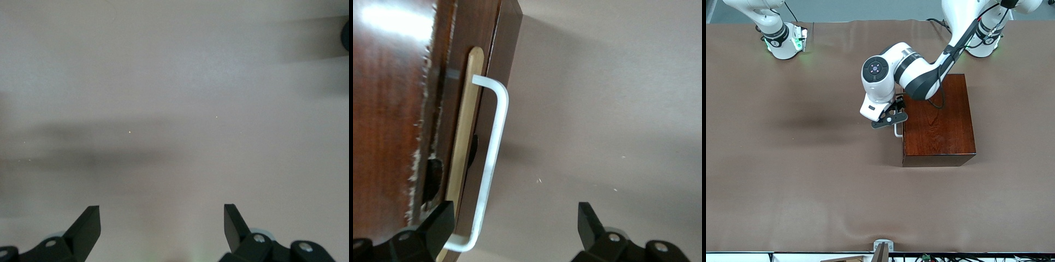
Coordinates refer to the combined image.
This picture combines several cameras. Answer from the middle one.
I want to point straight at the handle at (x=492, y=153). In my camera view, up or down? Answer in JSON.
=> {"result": "up"}
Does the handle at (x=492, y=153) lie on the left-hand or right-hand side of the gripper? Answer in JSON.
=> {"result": "left"}
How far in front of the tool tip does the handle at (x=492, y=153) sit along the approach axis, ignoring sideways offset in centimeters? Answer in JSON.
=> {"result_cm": 1.5}
